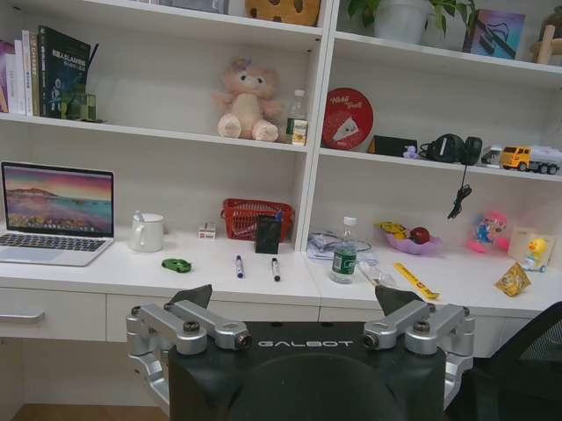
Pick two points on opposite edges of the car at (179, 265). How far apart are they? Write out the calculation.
Physical size ≈ 8.0 cm
Edge pixels: (163, 260), (191, 269)
Size in pixels = sqrt((191 - 163)^2 + (269 - 260)^2) = 29 px
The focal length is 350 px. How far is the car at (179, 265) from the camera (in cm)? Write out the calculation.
Distance = focal length * physical size / size in pixels = 350 * 8.0 / 29 = 96.6 cm
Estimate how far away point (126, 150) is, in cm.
125.7
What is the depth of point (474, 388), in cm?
87.7
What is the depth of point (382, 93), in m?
1.297
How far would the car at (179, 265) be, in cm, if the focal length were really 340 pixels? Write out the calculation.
Distance = focal length * physical size / size in pixels = 340 * 8.0 / 29 = 93.8 cm
